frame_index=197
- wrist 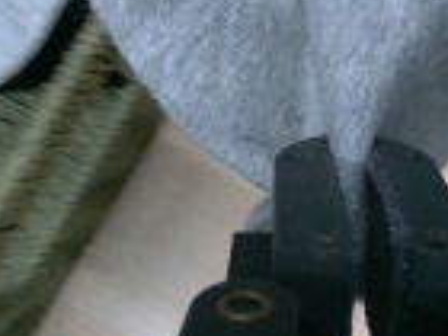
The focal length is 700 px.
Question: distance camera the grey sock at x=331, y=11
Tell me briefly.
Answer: The depth of the grey sock at x=331, y=11 is 0.122 metres.

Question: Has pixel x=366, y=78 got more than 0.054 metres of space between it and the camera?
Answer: yes

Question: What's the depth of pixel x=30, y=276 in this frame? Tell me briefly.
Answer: The z-distance from the camera to pixel x=30, y=276 is 0.236 metres.

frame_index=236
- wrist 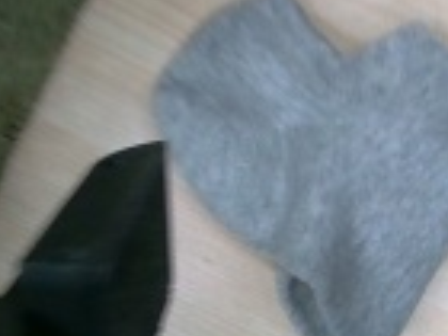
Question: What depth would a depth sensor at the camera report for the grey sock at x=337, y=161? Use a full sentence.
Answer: The distance between the lens and the grey sock at x=337, y=161 is 0.206 metres.

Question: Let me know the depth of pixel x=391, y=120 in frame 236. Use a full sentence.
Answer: Pixel x=391, y=120 in frame 236 appears at a camera distance of 0.200 metres.

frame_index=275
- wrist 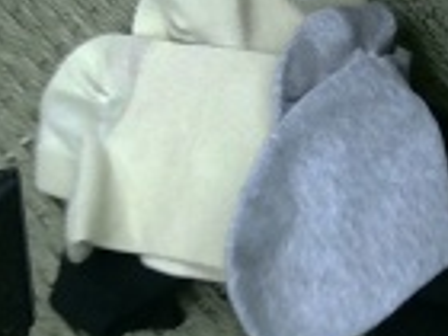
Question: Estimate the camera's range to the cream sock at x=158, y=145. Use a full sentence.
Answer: The cream sock at x=158, y=145 has a depth from the camera of 0.254 metres.

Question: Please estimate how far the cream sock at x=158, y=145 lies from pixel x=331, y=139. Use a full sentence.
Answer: The cream sock at x=158, y=145 and pixel x=331, y=139 sit about 0.065 metres from each other.

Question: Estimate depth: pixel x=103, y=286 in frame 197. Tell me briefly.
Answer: The camera depth at pixel x=103, y=286 in frame 197 is 0.305 metres.

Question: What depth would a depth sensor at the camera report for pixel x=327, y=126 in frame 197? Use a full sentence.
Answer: Pixel x=327, y=126 in frame 197 appears at a camera distance of 0.125 metres.

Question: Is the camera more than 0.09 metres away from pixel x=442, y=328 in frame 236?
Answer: yes

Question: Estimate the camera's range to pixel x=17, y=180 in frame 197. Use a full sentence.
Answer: From the look of it, pixel x=17, y=180 in frame 197 is 0.183 metres from the camera.

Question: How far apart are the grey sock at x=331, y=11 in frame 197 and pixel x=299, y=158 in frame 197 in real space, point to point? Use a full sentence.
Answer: The Euclidean distance from the grey sock at x=331, y=11 in frame 197 to pixel x=299, y=158 in frame 197 measures 0.030 metres.

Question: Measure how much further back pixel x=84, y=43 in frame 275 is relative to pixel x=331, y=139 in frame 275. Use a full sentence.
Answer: The range offset of pixel x=84, y=43 in frame 275 beyond pixel x=331, y=139 in frame 275 is 0.074 metres.

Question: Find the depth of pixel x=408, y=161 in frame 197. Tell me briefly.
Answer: Pixel x=408, y=161 in frame 197 is at a depth of 0.106 metres.

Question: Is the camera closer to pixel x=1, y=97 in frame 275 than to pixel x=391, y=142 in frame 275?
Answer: no

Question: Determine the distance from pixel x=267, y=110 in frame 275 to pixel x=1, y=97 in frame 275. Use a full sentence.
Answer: The straight-line distance between pixel x=267, y=110 in frame 275 and pixel x=1, y=97 in frame 275 is 0.125 metres.

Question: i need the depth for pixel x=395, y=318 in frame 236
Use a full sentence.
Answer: The range from the camera to pixel x=395, y=318 in frame 236 is 0.212 metres.

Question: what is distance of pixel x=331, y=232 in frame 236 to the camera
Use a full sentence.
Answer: Pixel x=331, y=232 in frame 236 has a depth from the camera of 0.209 metres.

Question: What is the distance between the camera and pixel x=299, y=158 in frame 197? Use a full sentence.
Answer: Along the camera's viewing axis, pixel x=299, y=158 in frame 197 is 0.110 metres out.

